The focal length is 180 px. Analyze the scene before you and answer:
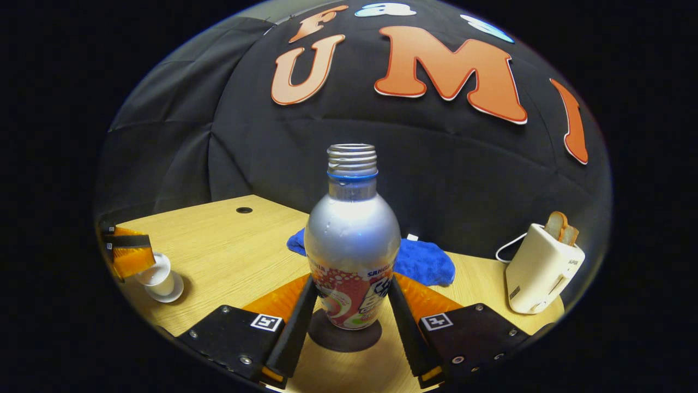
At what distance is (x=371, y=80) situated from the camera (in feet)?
1.047

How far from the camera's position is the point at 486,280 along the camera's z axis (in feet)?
0.864

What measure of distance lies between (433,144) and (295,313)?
378mm

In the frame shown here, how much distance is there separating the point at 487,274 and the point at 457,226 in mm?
166

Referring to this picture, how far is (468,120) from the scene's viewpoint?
261 millimetres

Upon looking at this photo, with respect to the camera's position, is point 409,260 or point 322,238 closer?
point 322,238

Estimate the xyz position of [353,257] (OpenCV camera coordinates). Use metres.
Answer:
(0.001, 0.033, 0.086)

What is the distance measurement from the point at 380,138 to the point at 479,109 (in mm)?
245

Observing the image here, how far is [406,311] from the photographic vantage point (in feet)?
0.273

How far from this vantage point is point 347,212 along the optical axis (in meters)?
0.089

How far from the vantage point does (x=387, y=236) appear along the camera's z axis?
93mm

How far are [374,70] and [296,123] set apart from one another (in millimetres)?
288

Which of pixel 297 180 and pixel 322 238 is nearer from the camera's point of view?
pixel 322 238

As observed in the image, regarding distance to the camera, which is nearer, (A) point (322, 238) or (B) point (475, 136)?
(A) point (322, 238)

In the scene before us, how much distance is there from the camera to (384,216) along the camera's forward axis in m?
0.094

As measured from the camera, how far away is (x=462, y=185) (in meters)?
0.325

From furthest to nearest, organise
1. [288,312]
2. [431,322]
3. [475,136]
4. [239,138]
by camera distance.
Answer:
[239,138]
[475,136]
[288,312]
[431,322]

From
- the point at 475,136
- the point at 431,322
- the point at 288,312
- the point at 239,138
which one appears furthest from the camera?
the point at 239,138

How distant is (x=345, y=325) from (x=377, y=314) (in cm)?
3.4

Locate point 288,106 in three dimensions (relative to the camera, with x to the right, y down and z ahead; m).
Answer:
(-0.200, -0.343, 0.463)

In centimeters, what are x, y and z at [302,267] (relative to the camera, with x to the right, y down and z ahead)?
(-8.8, 13.9, 29.5)

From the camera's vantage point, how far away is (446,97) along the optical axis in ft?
0.861

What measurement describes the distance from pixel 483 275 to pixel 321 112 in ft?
2.040
